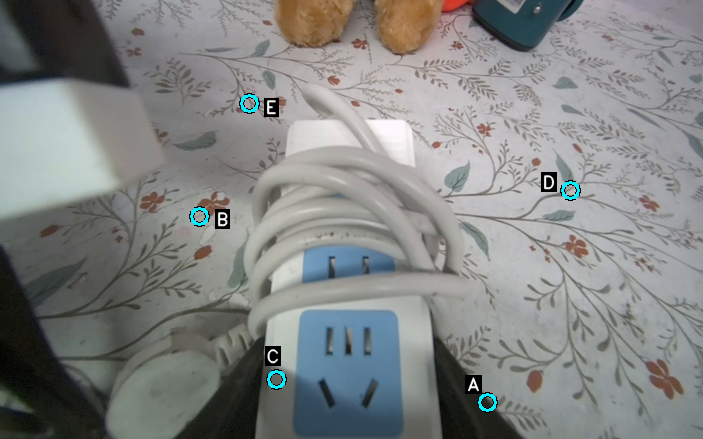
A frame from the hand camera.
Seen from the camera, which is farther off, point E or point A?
Between point E and point A, the greater distance from the camera belongs to point E.
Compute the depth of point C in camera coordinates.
The z-distance from the camera to point C is 7.3 centimeters.
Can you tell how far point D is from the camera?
The camera sees point D at a depth of 19.7 centimeters.
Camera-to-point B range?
The picture puts point B at a depth of 15.1 centimeters.
